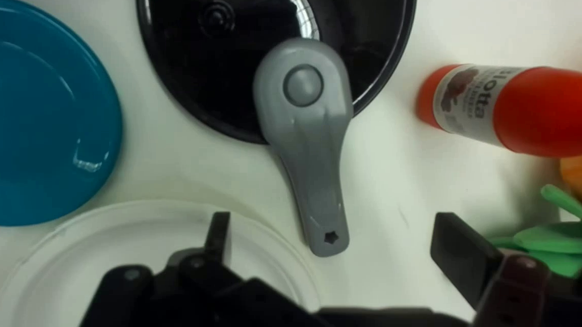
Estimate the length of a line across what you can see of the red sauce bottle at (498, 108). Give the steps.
Real size ~ 3.2 cm
Edges: (497, 146), (500, 66)
Apparent size = sqrt((500 - 497)**2 + (146 - 66)**2) = 80 px
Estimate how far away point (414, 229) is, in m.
0.219
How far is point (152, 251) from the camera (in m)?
0.198
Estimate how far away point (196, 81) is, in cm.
16.6
